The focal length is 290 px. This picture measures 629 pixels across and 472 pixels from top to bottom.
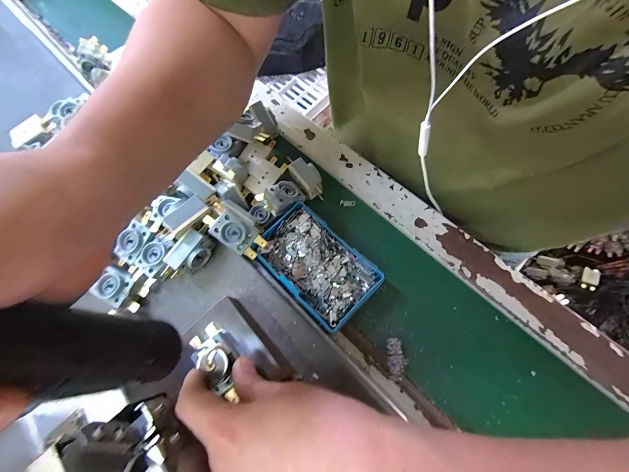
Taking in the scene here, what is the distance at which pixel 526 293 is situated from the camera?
0.262m

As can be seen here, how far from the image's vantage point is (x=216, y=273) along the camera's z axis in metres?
0.276

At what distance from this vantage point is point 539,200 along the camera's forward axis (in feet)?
0.814

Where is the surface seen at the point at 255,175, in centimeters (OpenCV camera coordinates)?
(-6.5, -6.6, 31.6)

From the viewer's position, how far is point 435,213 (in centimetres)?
29.5

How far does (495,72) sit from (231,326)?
10.36 inches

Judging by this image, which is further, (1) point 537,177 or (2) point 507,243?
(2) point 507,243

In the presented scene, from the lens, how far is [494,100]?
8.16 inches

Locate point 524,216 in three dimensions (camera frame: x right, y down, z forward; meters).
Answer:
(0.196, -0.019, 0.270)

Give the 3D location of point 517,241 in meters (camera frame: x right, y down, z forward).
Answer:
(0.210, 0.006, 0.300)

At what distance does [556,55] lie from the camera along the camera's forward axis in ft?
0.513

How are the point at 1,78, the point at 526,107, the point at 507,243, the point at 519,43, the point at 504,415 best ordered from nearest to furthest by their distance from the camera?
the point at 519,43, the point at 526,107, the point at 504,415, the point at 507,243, the point at 1,78

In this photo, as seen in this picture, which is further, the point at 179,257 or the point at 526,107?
the point at 179,257

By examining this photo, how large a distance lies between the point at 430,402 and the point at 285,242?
0.192 m

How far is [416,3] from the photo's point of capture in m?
0.195

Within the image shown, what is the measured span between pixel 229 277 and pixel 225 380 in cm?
9.1

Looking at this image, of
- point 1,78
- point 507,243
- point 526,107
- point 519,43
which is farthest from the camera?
point 1,78

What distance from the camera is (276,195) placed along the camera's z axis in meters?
0.292

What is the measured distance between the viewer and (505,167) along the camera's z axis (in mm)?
246

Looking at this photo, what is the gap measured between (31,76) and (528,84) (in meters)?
0.569

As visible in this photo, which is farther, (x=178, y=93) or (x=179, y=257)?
(x=179, y=257)

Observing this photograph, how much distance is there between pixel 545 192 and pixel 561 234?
5.0cm

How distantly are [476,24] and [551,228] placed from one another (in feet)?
0.609
